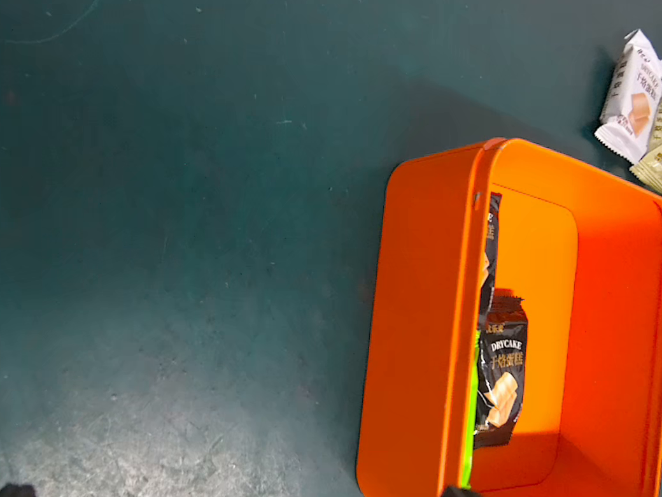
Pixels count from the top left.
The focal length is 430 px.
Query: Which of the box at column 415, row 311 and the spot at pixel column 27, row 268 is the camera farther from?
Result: box at column 415, row 311
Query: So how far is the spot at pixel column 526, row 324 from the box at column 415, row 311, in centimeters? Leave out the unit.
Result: 11.2
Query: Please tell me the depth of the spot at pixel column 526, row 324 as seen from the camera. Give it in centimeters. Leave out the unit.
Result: 29.4
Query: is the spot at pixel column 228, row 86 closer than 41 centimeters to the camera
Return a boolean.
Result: true
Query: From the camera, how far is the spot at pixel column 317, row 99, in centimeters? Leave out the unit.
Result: 21.7
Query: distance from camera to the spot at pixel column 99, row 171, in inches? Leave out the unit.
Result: 6.1
